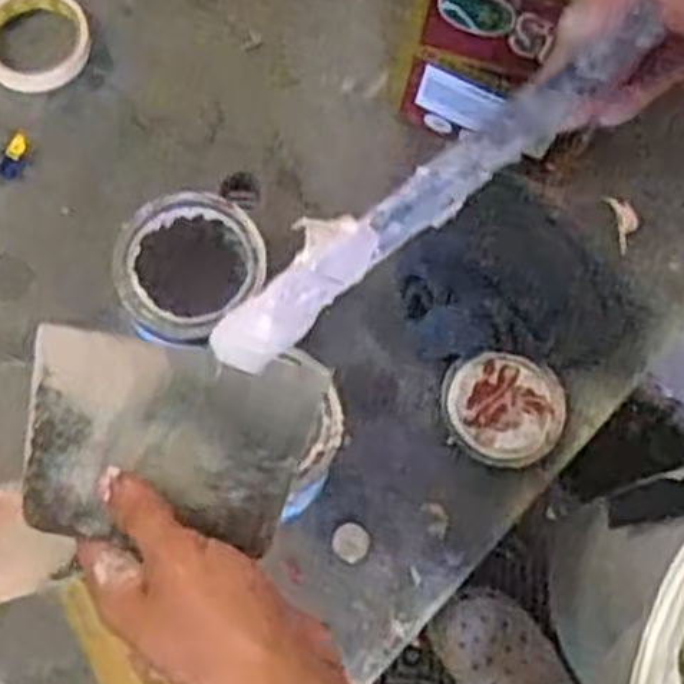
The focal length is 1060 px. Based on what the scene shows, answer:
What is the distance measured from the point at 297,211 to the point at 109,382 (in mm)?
396

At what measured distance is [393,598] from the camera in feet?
2.624

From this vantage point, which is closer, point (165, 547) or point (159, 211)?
point (165, 547)

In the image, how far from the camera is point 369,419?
32.53 inches

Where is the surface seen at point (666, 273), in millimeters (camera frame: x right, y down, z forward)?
(267, -58, 889)

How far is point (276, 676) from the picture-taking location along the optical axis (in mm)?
414

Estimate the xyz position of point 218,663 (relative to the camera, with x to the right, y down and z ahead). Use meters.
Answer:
(-0.048, 0.122, 0.416)

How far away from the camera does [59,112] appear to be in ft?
2.874

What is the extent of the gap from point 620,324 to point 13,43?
56.0 centimetres

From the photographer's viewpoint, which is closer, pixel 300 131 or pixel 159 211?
pixel 159 211

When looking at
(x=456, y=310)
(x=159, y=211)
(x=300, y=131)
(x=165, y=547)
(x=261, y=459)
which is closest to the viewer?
(x=165, y=547)

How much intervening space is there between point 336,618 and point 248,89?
0.446m

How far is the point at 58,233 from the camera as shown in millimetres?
846

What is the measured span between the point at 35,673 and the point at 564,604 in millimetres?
516

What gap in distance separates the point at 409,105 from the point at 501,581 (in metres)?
0.703

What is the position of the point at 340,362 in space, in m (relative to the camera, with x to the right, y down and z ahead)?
(-0.002, 0.014, 0.825)

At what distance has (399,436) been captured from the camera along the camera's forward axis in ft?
2.712

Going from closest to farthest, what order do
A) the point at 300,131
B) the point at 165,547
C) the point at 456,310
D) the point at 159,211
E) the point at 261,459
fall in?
the point at 165,547 → the point at 261,459 → the point at 159,211 → the point at 456,310 → the point at 300,131

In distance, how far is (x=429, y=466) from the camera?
826 mm

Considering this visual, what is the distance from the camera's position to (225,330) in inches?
16.98

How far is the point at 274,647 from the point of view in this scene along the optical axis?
0.424 metres

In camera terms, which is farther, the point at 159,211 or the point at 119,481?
the point at 159,211

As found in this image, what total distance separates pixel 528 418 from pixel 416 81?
0.924 feet
